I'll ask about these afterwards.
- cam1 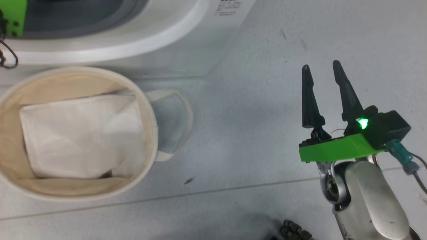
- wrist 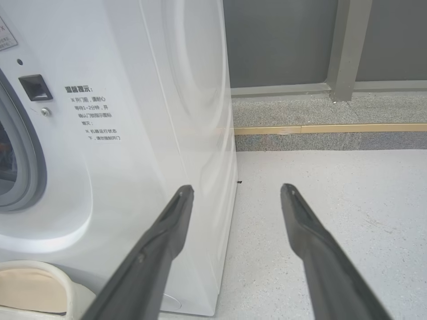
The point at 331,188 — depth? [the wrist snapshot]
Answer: Approx. 704 mm
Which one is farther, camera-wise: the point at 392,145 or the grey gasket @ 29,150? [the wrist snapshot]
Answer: The point at 392,145
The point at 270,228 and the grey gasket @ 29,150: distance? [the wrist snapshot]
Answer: Approx. 551 mm
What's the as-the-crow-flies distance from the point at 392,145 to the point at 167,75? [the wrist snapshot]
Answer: Approx. 955 mm
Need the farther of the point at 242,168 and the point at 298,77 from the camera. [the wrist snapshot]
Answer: The point at 298,77
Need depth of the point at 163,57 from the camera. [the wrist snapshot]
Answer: Approx. 215 mm
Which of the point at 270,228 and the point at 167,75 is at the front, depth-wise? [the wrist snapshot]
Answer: The point at 167,75
